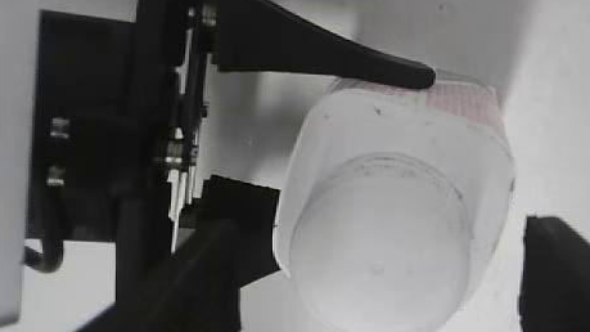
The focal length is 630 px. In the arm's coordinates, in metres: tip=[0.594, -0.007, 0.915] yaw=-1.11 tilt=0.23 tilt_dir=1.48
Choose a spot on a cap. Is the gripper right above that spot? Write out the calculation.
Cap: at (378, 263)
Where the gripper would land: (389, 241)
Gap right in the image ≈ -0.002 m
Gap up in the image ≈ -0.004 m
Image right, in the arm's axes = (cos(yaw), sin(yaw)) = (cos(-1.11), sin(-1.11)) = (0.445, -0.896)
Image up, in the arm's axes = (-sin(yaw), cos(yaw)) = (0.896, 0.445)
Move = gap right · image right + gap up · image up = -0.002 · (0.445, -0.896) + (-0.004) · (0.896, 0.445) = (-0.004, 0.000) m
New position = tip + move = (0.594, -0.007) + (-0.004, 0.000) = (0.590, -0.007) m
Distance to move = √((-0.004)² + 0.000²) = 0.004 m
Lined up (within 0.02 m)? 0.004 < 0.02, so yes
